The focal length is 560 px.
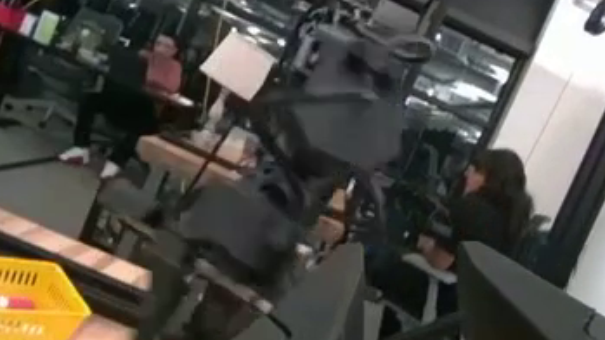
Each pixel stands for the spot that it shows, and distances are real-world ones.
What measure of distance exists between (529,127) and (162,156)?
2871 millimetres

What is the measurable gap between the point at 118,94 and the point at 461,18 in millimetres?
2789

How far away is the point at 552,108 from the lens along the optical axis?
12.743 ft

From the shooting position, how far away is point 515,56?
4.42 meters

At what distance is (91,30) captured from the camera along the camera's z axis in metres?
4.37

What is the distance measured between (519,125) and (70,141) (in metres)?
3.47

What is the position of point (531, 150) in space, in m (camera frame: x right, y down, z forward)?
(1.648, -0.144, 3.887)

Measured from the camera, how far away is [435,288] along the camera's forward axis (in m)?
2.29

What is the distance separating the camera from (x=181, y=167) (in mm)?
2000

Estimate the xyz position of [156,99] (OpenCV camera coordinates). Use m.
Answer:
(-1.044, -0.510, 4.226)

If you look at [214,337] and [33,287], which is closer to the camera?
[33,287]

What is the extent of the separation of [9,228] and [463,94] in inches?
155.85

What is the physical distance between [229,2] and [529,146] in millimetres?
2550

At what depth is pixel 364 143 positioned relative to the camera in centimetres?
31.8

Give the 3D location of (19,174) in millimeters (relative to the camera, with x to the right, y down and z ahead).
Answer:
(-1782, 29, 3771)

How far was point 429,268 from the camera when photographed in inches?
91.88

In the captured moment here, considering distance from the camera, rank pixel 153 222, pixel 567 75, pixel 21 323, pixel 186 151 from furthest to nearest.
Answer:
pixel 567 75 → pixel 186 151 → pixel 21 323 → pixel 153 222

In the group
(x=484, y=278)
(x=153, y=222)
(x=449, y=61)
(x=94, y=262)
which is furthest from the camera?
(x=449, y=61)

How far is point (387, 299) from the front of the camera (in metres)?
2.44

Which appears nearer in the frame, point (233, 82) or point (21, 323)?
point (21, 323)

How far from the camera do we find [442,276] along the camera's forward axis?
7.573 feet

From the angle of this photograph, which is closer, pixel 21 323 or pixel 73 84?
pixel 21 323

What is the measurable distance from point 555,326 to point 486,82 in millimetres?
4548
